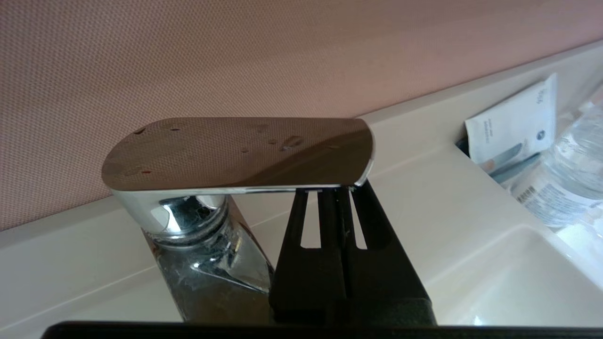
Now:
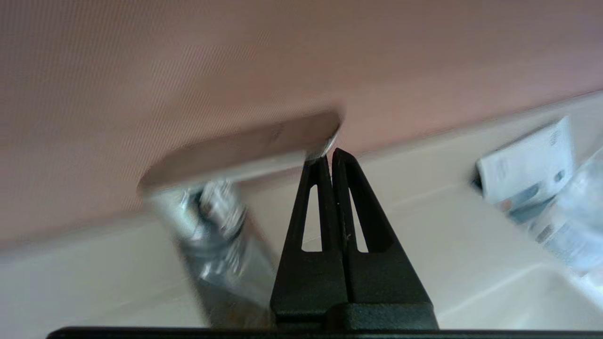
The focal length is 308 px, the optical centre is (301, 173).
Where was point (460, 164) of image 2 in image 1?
[448, 125]
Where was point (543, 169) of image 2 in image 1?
[527, 128]
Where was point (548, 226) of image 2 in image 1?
[531, 186]
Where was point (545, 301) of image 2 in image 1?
[523, 258]
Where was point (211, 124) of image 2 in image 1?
[179, 92]
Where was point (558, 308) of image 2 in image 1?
[535, 263]
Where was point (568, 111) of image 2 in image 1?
[557, 67]
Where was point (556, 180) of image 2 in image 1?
[538, 137]
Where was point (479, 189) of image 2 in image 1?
[465, 150]
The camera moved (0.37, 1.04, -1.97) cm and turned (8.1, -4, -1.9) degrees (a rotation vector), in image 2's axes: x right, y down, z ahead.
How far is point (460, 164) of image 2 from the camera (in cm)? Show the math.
Match in image 1: (448, 125)
Lens distortion: small
Without the rotation = (448, 125) rotated by (-8.1, 4, 1.9) degrees = (474, 173)
Shift in x = 474 - 460 = 14 px
Pixels from centre = 474 - 301 = 173 px
Depth = (focal length × move right - pixels from centre × move ahead) / shift = (308 × 0.37 - 173 × (-1.97)) / 14 = (113.96 - (-340.81)) / 14 = 454.77 / 14 = 32.5 cm
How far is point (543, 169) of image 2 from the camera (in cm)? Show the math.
Match in image 1: (527, 128)
Lens distortion: small
Without the rotation = (527, 128) rotated by (-8.1, 4, 1.9) degrees = (560, 179)
Shift in x = 560 - 543 = 17 px
Pixels from centre = 560 - 301 = 259 px
Depth = (focal length × move right - pixels from centre × move ahead) / shift = (308 × 0.37 - 259 × (-1.97)) / 17 = (113.96 - (-510.23)) / 17 = 624.19 / 17 = 36.7 cm
